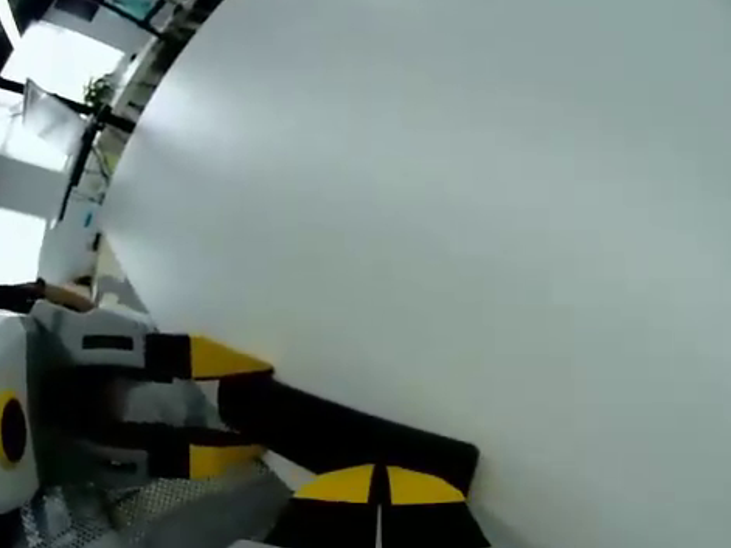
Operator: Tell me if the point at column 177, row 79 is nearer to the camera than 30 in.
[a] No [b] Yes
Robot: b
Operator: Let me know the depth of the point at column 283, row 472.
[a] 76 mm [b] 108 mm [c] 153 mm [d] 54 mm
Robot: c
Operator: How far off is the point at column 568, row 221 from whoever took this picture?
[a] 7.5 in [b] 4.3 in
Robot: b
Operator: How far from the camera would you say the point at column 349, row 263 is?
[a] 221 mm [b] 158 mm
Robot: b
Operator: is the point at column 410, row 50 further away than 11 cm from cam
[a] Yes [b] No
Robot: a
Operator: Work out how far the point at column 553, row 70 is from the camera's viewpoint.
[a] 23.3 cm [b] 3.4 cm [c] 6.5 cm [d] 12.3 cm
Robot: d
